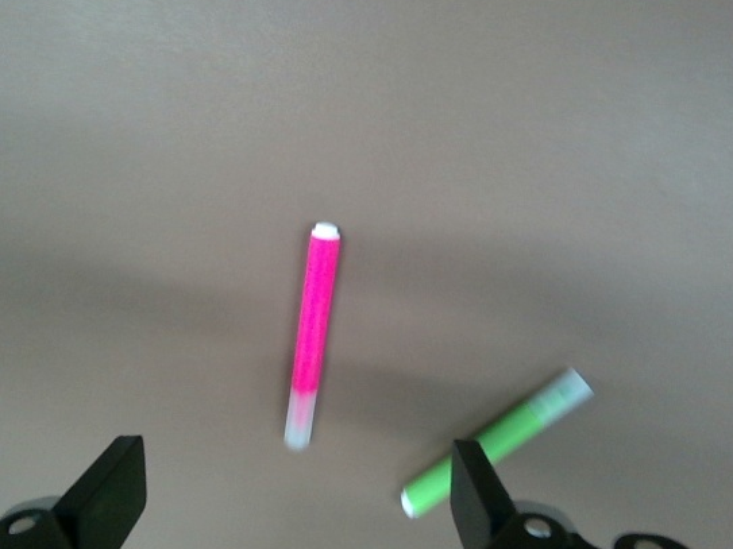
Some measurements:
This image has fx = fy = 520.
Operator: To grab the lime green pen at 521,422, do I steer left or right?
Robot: Right
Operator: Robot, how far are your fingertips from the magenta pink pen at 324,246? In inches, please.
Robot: 5 inches
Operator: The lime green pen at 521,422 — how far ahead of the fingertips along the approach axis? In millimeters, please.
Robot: 131 millimeters
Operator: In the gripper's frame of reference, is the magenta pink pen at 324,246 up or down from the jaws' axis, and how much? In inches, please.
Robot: 2 inches up
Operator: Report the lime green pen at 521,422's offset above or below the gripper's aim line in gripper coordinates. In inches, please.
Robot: 2 inches down
